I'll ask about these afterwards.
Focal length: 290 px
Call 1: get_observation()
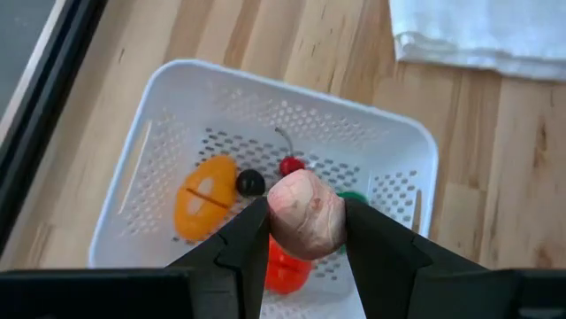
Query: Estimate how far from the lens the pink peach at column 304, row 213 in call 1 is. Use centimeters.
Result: 9.4
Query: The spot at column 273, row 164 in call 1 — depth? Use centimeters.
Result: 26.1
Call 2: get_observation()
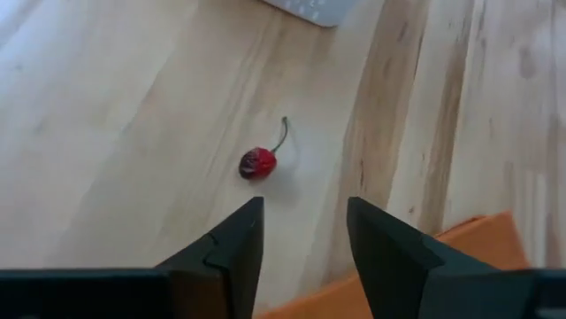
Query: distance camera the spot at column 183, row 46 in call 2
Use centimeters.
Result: 19.7
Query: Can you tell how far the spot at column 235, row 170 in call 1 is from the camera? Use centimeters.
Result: 24.4
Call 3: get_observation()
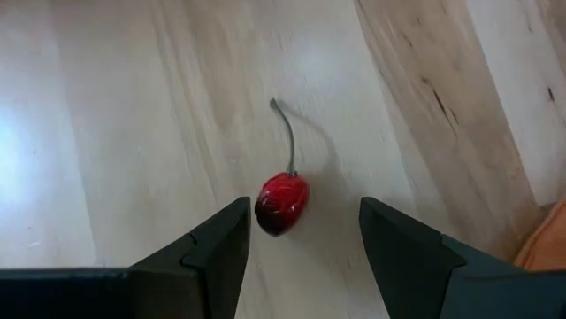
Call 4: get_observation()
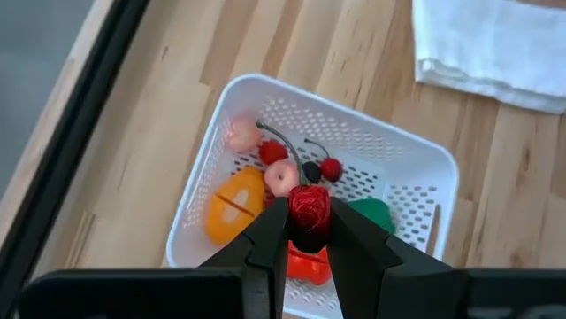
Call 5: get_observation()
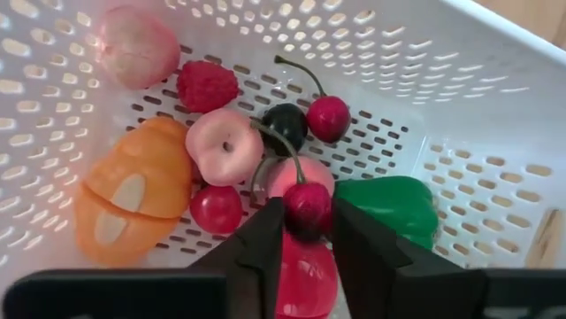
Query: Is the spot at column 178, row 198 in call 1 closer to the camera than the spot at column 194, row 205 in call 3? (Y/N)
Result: N
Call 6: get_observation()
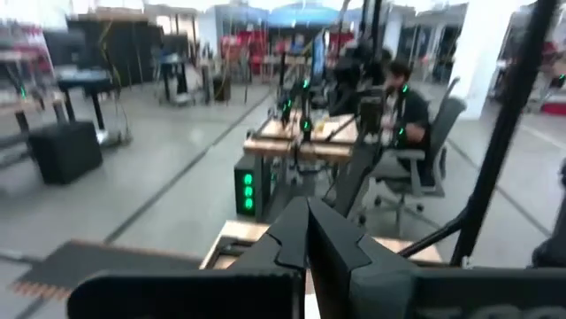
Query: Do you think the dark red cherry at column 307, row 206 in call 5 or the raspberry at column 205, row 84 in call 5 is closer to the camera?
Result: dark red cherry
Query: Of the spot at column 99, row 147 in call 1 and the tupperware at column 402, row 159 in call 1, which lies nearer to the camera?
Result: tupperware at column 402, row 159 in call 1
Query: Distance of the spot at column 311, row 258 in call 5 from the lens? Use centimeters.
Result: 11.1
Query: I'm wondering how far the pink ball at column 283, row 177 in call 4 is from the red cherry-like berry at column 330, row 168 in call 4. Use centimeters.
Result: 5.2
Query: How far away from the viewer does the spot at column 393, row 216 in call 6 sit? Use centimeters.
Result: 253.4
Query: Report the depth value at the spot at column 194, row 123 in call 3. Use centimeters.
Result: 12.4
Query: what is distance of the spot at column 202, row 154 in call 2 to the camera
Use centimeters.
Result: 18.0
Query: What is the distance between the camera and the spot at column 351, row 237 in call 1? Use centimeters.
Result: 9.3
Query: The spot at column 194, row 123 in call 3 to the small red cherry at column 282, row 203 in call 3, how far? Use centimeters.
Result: 5.5
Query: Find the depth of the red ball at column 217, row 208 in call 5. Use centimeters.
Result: 12.7
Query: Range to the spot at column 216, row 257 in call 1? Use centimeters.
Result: 6.1
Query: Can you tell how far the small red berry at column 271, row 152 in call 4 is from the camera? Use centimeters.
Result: 26.5
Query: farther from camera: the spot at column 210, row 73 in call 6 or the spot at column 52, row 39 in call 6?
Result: spot at column 210, row 73 in call 6
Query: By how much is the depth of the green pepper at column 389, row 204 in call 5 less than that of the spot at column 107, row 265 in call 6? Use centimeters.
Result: 194.3
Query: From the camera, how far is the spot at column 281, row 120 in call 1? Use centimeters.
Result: 23.8
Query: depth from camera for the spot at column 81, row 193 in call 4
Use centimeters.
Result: 25.2
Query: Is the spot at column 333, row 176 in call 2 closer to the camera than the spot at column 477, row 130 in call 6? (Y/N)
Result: Y
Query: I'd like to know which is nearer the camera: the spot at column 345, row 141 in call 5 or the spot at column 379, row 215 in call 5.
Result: spot at column 379, row 215 in call 5
